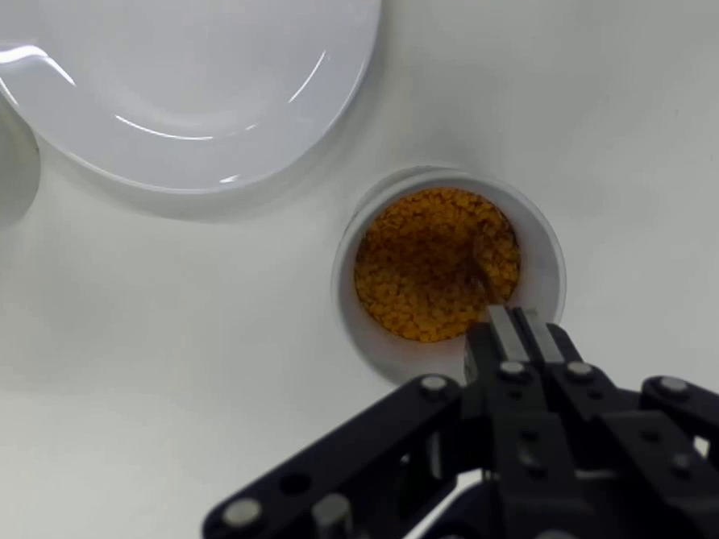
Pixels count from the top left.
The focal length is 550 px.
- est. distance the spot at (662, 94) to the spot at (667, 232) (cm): 7.4
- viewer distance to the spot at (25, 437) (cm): 33.0
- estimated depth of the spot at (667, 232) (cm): 29.5
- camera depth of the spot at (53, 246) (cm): 30.6
